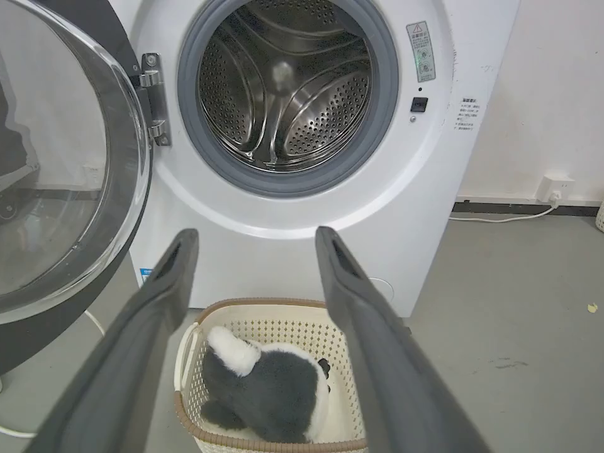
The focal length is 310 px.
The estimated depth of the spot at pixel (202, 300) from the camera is 66.2 cm.
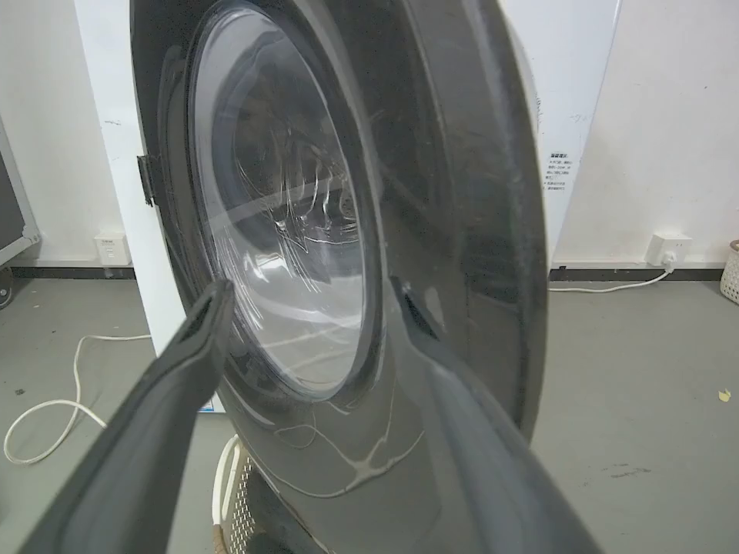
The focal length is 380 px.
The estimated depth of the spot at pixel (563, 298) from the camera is 114.9 cm.
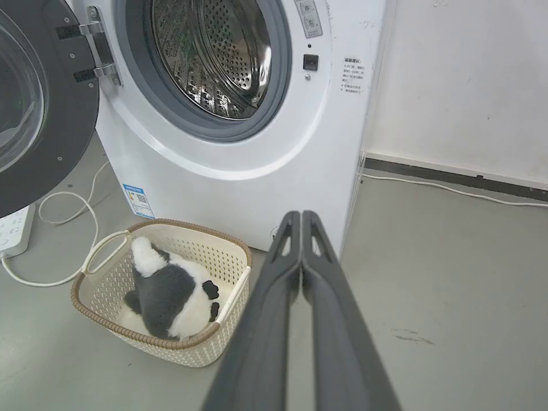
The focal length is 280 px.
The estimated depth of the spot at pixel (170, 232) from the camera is 64.7 cm.
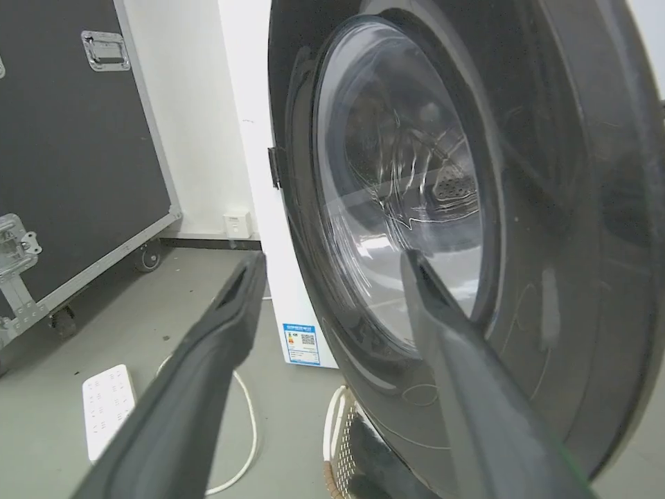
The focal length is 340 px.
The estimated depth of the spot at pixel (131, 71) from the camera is 103.5 cm.
